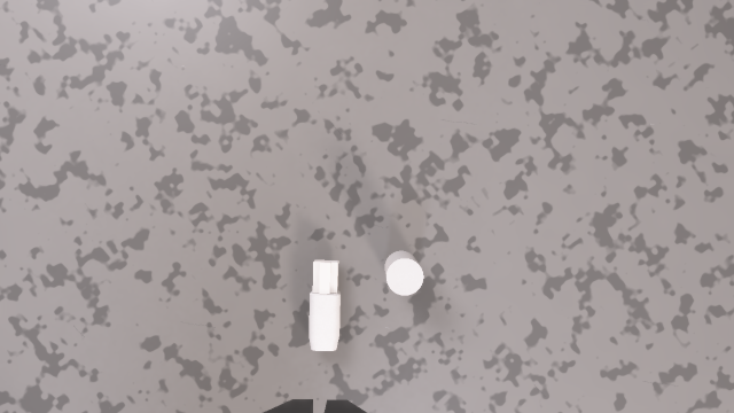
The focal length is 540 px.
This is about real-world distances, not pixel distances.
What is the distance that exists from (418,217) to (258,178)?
8.1cm

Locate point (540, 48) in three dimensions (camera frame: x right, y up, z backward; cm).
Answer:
(8.4, 7.6, -26.2)

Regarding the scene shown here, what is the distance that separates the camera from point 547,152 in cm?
26.4

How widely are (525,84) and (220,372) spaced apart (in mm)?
206

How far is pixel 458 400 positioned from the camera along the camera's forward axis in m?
0.267

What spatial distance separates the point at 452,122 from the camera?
10.38 inches

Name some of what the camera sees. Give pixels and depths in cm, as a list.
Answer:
- cap [403,273]: 23.5 cm
- plug [325,306]: 25.4 cm

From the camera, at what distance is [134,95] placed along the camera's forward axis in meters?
0.265

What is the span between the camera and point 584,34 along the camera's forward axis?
0.859ft

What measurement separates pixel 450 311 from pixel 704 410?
13.5cm

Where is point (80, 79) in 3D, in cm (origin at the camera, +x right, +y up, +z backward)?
(-14.0, 6.2, -26.5)

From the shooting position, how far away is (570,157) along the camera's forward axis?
0.263 m

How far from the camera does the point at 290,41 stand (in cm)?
26.3

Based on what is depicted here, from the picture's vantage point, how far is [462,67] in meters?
0.263

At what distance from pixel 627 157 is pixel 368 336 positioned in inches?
6.06
